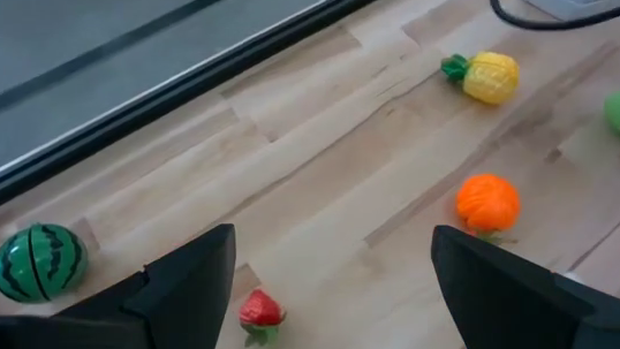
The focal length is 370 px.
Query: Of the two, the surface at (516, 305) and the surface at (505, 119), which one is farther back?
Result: the surface at (505, 119)
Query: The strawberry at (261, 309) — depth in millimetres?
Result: 288 mm
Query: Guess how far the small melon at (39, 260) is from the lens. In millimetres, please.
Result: 272 mm
